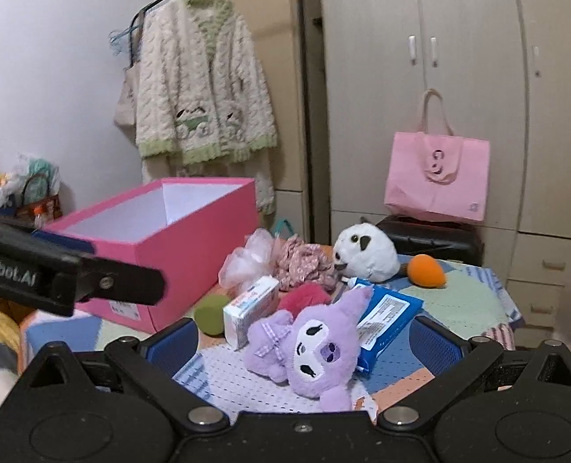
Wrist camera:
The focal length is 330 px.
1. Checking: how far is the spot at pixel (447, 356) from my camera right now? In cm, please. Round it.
9 centimetres.
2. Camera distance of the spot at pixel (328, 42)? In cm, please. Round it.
103 centimetres.
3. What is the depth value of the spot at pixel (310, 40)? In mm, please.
1248 millimetres.
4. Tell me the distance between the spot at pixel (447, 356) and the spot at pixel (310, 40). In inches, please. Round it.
57 inches.
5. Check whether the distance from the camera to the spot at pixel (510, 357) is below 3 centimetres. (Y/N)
N.
